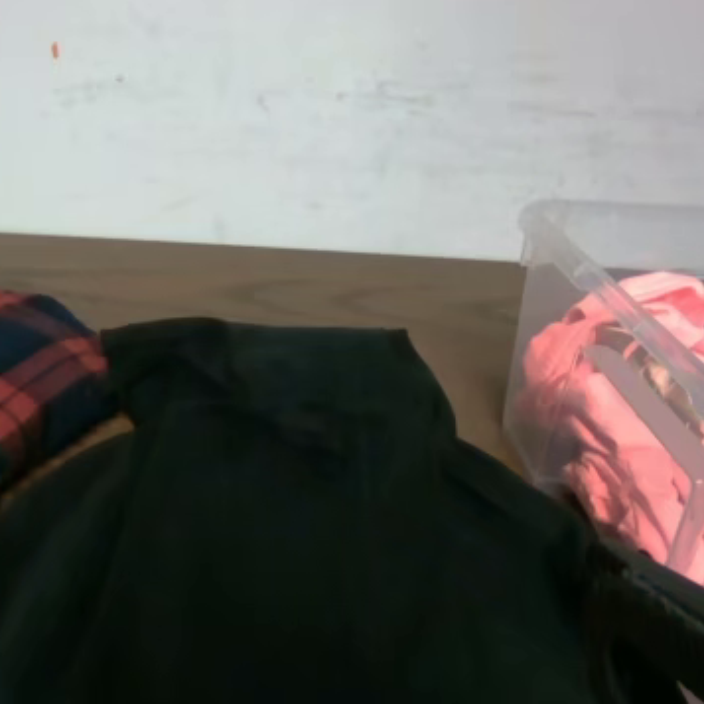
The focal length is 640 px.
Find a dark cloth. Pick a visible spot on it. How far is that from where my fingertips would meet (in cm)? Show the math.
Where the fingertips would meet: at (253, 577), depth ≈ 9.5 cm
Dark cloth: at (279, 553), depth ≈ 25.6 cm
Ahead = object depth − fingertip depth = 25.6 − 9.5 = 16.1 cm
Right of the fingertips ≈ 0.9 cm
Down from the fingertips ≈ 4.7 cm
Straight-line distance = √(ahead² + right² + down²) = √(16.1² + 0.9² + 4.7²) = 16.8 cm
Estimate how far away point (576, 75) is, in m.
0.503
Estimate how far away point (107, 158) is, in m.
0.560
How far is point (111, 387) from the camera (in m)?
0.369
